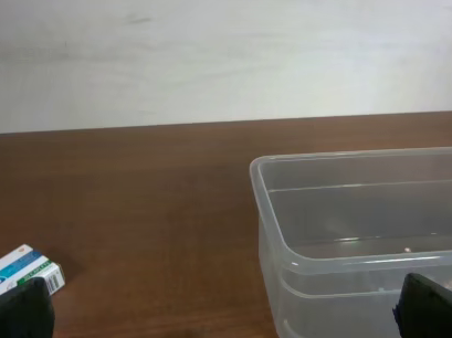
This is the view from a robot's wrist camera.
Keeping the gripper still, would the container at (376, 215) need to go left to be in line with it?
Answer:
yes
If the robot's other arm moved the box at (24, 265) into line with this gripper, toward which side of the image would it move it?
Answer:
right
